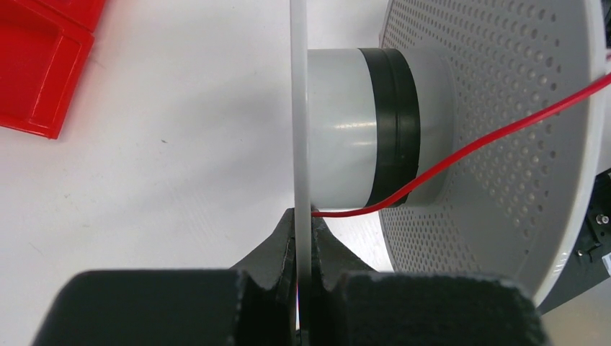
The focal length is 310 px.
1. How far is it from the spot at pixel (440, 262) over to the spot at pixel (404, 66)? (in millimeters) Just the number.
97
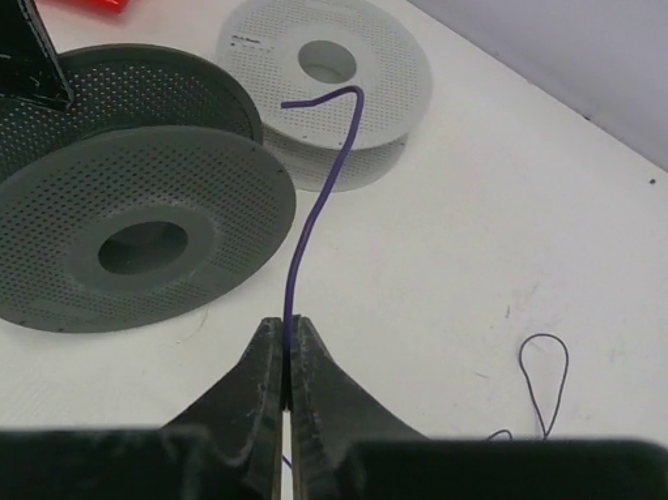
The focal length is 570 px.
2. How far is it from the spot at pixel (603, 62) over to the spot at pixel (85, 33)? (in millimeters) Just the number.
543
